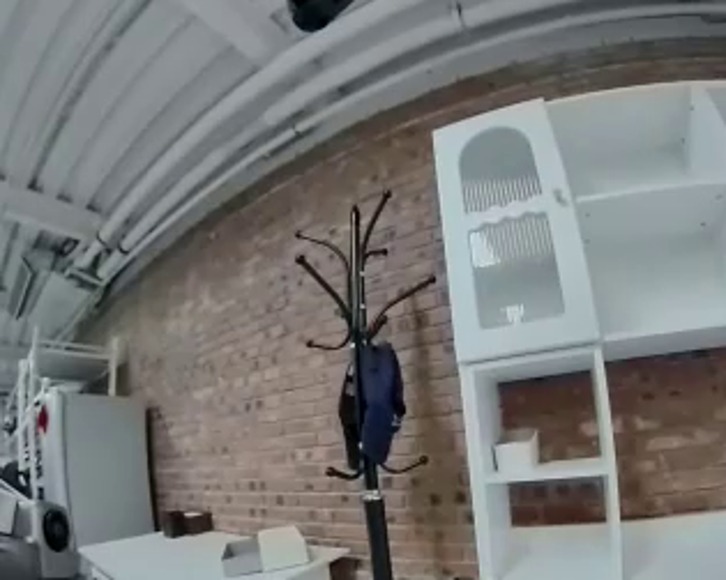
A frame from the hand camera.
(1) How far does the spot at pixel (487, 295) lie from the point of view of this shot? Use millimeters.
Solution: 731 millimeters, roughly.
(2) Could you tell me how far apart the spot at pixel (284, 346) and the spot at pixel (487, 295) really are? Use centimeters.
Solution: ~101.1 centimeters
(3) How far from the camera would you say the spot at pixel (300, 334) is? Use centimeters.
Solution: The camera is 147.3 centimeters from the spot at pixel (300, 334).
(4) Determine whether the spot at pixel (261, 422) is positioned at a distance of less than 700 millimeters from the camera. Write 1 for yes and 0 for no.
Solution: 0
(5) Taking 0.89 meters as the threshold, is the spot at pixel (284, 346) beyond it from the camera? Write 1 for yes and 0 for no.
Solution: 1
